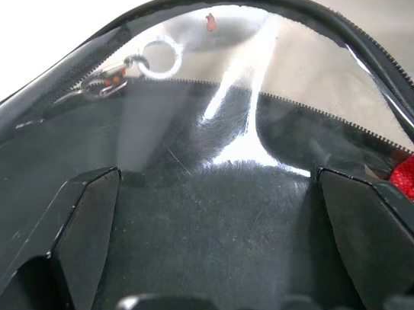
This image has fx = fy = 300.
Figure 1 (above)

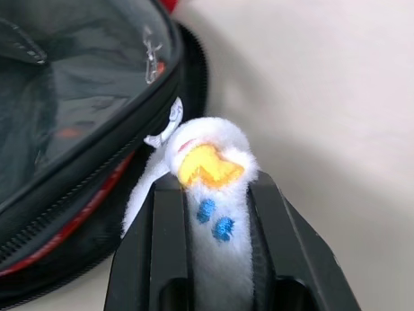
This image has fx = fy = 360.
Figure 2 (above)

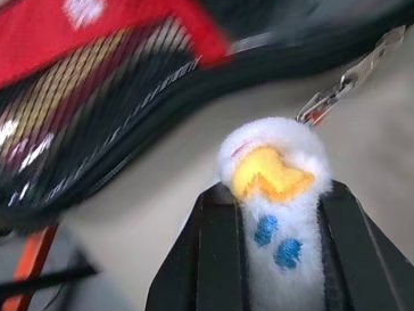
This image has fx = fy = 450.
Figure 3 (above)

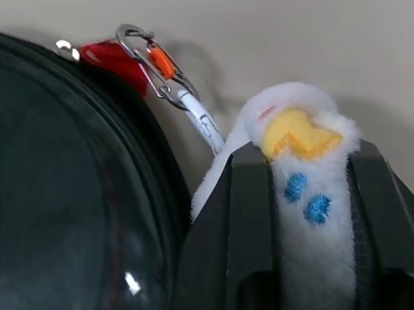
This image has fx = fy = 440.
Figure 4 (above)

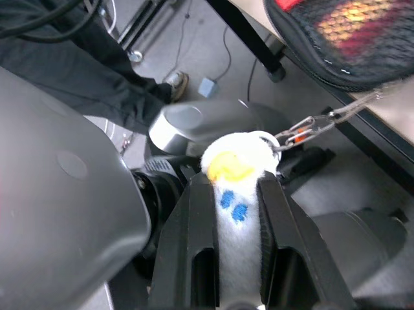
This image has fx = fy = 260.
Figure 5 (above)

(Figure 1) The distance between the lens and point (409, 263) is 2.5 inches.
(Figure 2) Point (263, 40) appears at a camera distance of 7.5 inches.
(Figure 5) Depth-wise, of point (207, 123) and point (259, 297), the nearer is point (259, 297).
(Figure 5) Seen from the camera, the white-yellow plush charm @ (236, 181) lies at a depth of 3.1 inches.
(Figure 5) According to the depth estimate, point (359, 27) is 6.3 inches from the camera.
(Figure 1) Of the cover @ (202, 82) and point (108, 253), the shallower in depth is point (108, 253).
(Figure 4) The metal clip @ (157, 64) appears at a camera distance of 5.1 inches.
